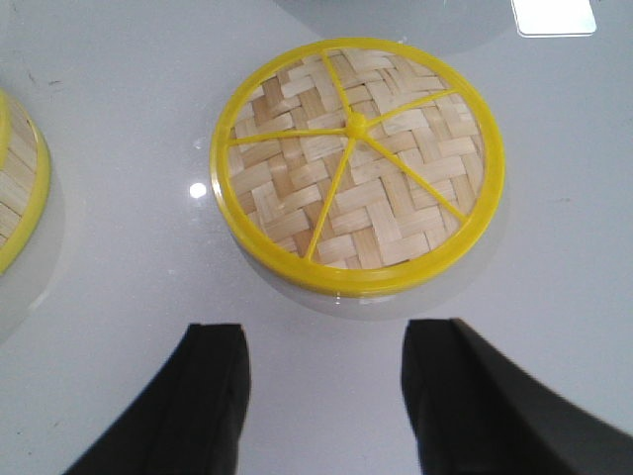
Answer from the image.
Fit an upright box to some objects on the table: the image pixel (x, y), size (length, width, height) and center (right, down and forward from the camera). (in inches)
- yellow woven bamboo lid: [342, 166]; [8.4, 8.3, 1.6]; [1.2, -2.6, 14.3] in

